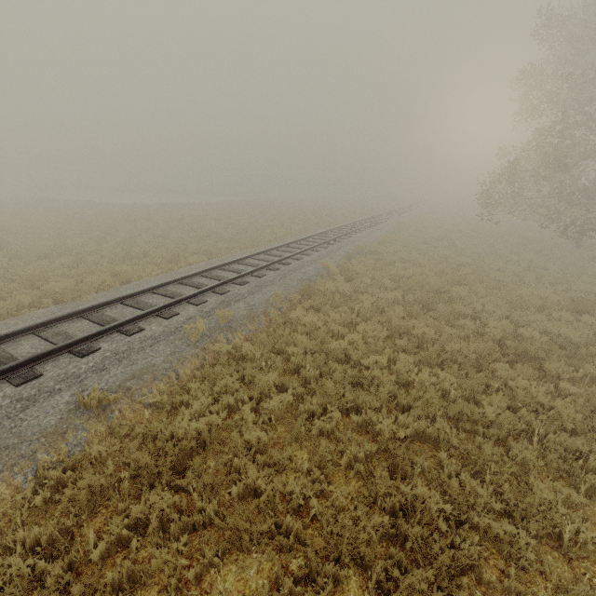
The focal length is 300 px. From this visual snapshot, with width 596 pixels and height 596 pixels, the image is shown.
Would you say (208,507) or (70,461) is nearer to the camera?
(208,507)

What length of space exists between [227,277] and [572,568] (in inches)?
415

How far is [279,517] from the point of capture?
4.12 meters

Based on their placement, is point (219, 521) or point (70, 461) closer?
point (219, 521)

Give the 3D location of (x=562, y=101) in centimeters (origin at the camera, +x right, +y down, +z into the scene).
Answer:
(1527, -1134, 1723)

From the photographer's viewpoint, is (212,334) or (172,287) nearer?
(212,334)

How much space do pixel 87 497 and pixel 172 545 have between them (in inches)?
60.6

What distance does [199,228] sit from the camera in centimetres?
2327

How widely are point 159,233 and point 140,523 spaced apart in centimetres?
1953

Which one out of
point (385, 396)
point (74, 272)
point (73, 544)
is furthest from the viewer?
point (74, 272)

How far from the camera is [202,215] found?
101ft

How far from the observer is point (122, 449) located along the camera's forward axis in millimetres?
4992

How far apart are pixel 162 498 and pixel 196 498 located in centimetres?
50

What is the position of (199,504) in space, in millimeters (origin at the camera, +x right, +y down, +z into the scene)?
(-1332, 2796, 4039)

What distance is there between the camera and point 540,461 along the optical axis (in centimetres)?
511

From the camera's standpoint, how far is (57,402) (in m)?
5.23

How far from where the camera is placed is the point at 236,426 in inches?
214

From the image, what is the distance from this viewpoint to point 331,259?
15289 millimetres

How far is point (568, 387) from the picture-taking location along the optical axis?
650cm

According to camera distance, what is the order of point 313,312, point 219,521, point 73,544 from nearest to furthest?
1. point 219,521
2. point 73,544
3. point 313,312

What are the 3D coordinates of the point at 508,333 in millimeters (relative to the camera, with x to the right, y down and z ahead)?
(6442, 1095, 9102)
